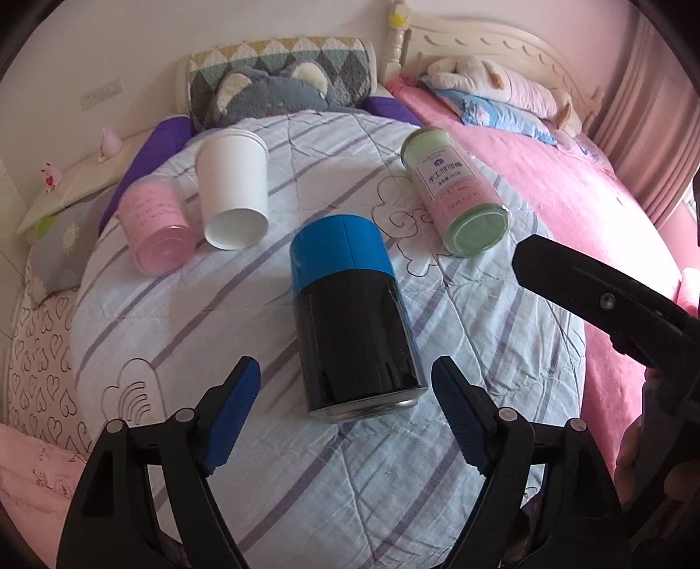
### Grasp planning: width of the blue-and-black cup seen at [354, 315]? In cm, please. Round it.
6 cm.

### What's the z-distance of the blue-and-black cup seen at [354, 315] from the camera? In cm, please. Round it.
13 cm.

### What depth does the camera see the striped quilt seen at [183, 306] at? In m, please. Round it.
0.18 m.

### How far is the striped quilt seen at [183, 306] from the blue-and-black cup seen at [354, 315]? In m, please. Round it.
0.14 m.

